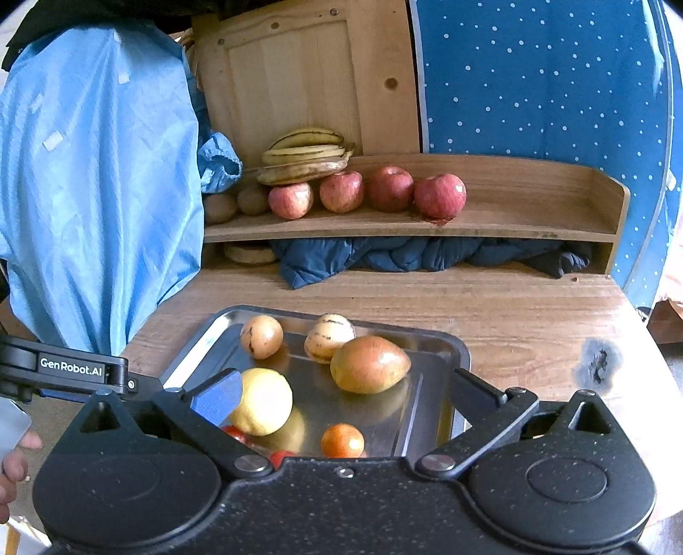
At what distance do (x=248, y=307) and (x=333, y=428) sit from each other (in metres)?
0.210

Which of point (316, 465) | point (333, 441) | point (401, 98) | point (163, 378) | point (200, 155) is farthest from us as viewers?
point (200, 155)

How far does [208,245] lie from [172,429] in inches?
19.80

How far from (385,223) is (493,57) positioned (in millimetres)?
292

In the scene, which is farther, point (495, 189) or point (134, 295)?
point (495, 189)

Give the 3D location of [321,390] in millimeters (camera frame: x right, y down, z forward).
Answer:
(-22, 90, 290)

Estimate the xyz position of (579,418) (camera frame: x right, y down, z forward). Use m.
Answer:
(0.069, 0.036, 0.070)

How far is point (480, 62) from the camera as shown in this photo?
0.321 meters

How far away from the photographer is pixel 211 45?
37.3 cm

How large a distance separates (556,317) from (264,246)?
1.392 ft

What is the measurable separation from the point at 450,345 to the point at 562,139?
1.230 ft

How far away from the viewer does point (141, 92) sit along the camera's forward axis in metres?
0.324

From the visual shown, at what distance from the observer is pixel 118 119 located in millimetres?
295

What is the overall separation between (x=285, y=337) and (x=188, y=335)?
5.36 inches

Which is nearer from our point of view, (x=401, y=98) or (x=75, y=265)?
(x=75, y=265)

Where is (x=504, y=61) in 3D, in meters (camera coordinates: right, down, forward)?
(0.219, -0.320, 0.309)

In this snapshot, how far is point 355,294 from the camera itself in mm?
404

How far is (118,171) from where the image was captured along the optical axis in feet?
1.031

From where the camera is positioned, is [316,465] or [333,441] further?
[333,441]

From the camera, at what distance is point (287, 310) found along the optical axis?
1.210 ft

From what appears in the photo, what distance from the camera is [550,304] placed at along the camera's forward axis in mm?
337

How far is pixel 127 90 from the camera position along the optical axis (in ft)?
0.970

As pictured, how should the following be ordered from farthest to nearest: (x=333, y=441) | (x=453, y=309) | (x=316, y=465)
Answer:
(x=453, y=309), (x=333, y=441), (x=316, y=465)
